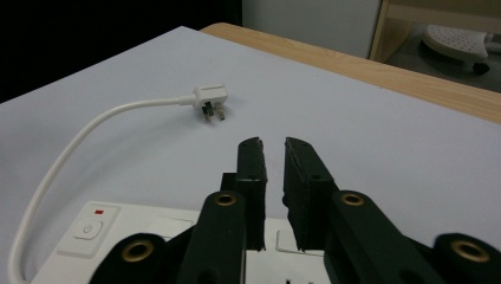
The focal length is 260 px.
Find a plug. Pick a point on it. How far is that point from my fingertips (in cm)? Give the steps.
Where the fingertips would meet: at (270, 156), depth ≈ 11.2 cm
Plug: at (210, 95), depth ≈ 27.6 cm
Ahead = object depth - fingertip depth = 27.6 - 11.2 = 16.4 cm
Right of the fingertips ≈ -5.1 cm
Down from the fingertips ≈ -5.6 cm
Distance = √(ahead² + right² + down²) = √(16.4² + (-5.1)² + (-5.6)²) = 18.1 cm
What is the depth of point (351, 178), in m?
0.22
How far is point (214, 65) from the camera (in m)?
0.39
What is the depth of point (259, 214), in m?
0.08
